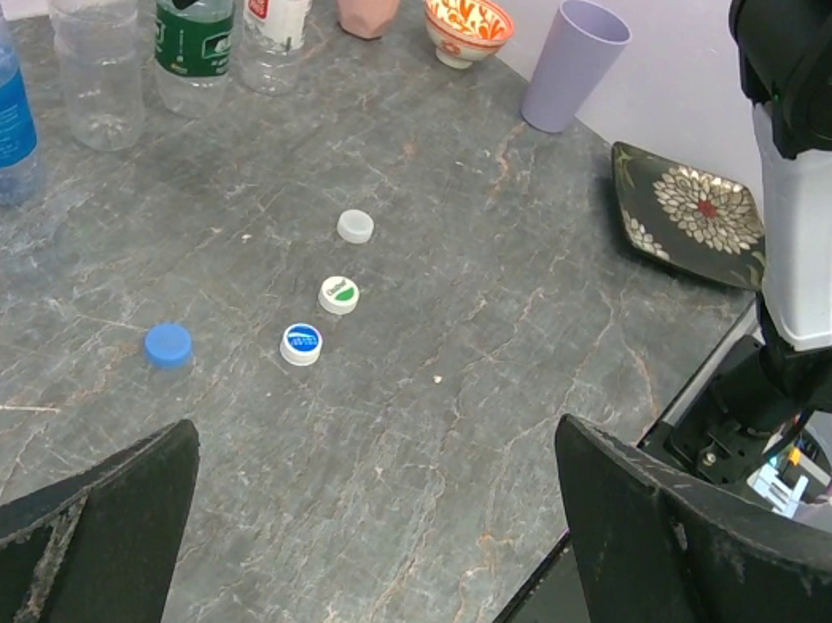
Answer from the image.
(1) Check whether the blue cap at pixel <167, 342> measures more than 6 centimetres from side to side.
Solution: No.
(2) Would you say the blue cap at pixel <167, 342> or the green label at pixel <191, 48> is farther from the camera?
Solution: The green label.
